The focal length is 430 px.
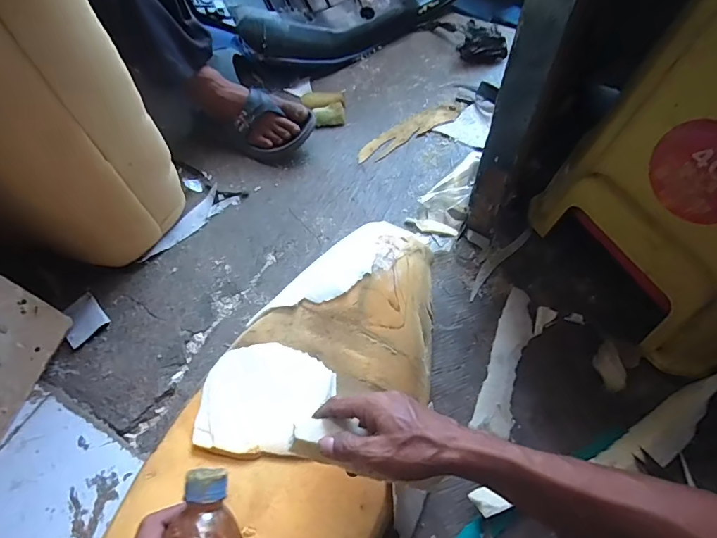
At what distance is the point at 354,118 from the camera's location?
35.83 inches

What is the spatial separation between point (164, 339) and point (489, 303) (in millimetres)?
522

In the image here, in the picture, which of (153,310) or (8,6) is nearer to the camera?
(8,6)

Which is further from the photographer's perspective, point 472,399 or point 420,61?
point 420,61

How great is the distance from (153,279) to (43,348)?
7.20 inches

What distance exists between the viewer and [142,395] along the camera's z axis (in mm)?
651

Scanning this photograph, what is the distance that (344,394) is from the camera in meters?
0.553

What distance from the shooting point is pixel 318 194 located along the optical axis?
814 millimetres

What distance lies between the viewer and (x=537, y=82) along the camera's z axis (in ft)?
1.653

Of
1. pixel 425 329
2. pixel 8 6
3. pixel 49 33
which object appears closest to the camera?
pixel 8 6

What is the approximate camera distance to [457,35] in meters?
1.014

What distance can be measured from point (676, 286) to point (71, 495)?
832mm

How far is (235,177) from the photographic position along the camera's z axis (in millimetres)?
840

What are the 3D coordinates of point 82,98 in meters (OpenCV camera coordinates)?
(-0.334, -0.206, 0.524)

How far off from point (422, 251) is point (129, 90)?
18.28 inches

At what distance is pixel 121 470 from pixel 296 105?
660 mm

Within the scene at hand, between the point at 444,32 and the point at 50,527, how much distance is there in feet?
3.857

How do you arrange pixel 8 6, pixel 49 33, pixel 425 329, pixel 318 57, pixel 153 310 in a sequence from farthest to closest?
pixel 318 57
pixel 153 310
pixel 425 329
pixel 49 33
pixel 8 6

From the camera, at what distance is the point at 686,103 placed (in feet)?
1.561

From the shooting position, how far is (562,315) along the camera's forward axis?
2.257 feet

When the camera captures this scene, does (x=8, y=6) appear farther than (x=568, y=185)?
No

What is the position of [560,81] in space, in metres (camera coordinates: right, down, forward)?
(0.432, -0.402, 0.927)

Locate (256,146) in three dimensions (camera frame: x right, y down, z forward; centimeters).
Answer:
(-19.9, -23.9, 84.5)
